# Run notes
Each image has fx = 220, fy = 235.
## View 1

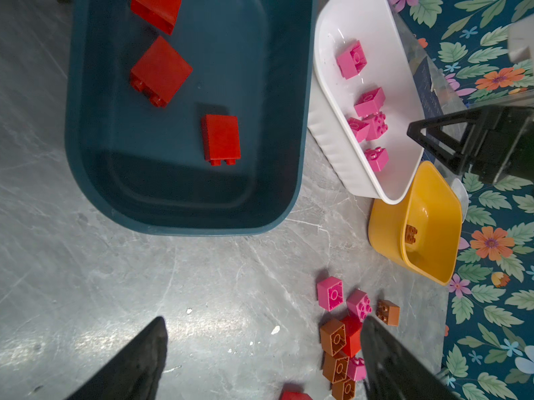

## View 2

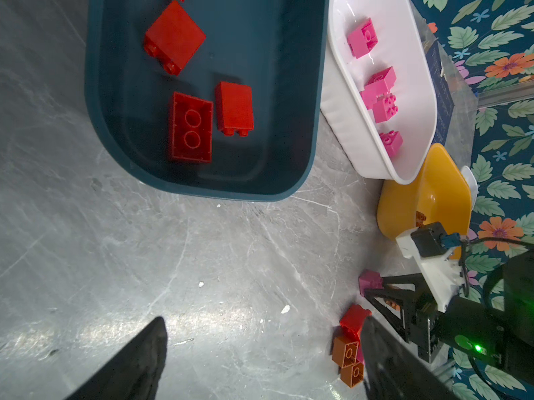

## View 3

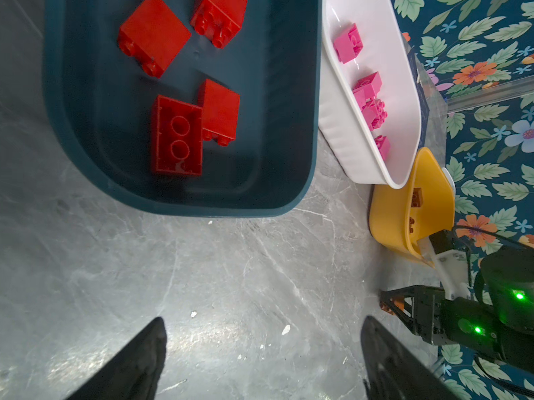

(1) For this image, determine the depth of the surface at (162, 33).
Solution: 15.9 centimetres
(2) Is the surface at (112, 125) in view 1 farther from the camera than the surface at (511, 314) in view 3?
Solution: no
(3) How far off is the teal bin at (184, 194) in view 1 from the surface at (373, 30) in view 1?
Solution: 32.0 centimetres
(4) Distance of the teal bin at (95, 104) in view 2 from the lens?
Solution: 11.4 centimetres
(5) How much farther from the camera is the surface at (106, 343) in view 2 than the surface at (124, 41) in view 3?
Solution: 2.8 centimetres
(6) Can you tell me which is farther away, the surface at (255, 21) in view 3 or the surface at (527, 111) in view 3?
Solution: the surface at (527, 111) in view 3
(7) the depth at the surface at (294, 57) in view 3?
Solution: 20.2 centimetres
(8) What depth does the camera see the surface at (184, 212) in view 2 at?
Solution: 20.6 centimetres
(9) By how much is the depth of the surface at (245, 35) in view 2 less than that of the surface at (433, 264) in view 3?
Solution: 10.3 centimetres
